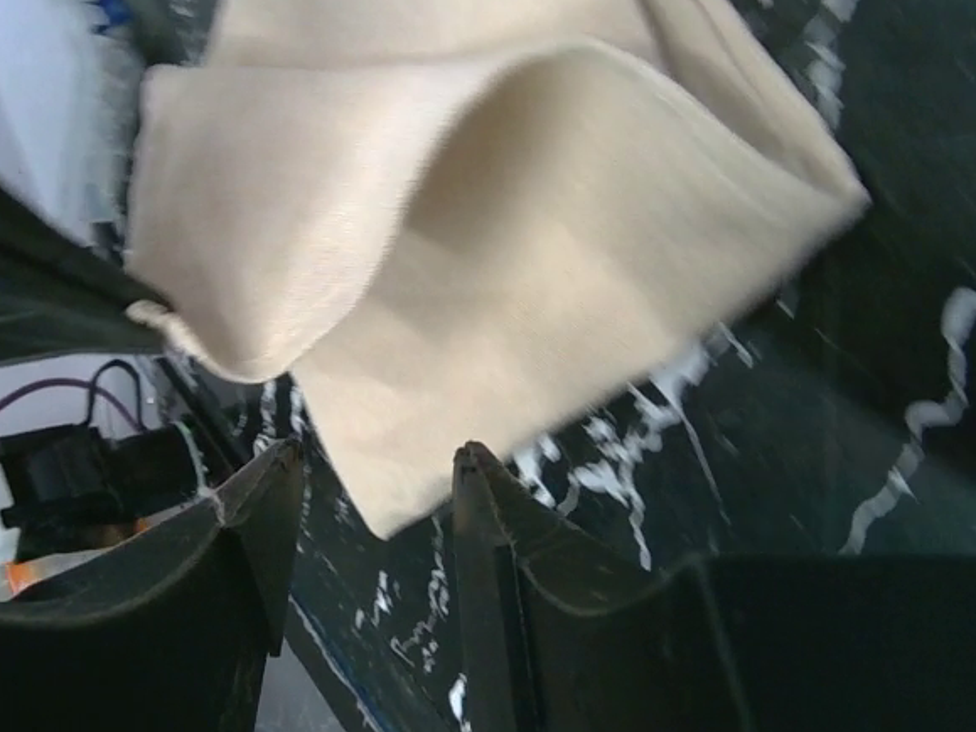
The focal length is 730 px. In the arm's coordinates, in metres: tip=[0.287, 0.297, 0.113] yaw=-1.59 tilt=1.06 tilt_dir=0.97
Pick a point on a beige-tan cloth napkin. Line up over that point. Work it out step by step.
Beige-tan cloth napkin: pixel (491, 164)
Going straight down, the gripper lands at: (643, 370)
Gap right in the picture ≈ -0.058 m
Gap up in the picture ≈ 0.049 m
Picture right, in the arm's axes = (cos(yaw), sin(yaw)) = (cos(-1.59), sin(-1.59)) = (-0.019, -1.000)
Picture up, in the arm's axes = (-sin(yaw), cos(yaw)) = (1.000, -0.019)
Move = gap right × picture right + gap up × picture up = -0.058 × (-0.019, -1.000) + 0.049 × (1.000, -0.019) = (0.050, 0.057) m
New position = tip + move = (0.287, 0.297) + (0.050, 0.057) = (0.337, 0.354) m
Distance to move = √(0.050² + 0.057²) = 0.076 m
Lined up to begin with (within 0.02 m)? 0.076 ≥ 0.02, so no
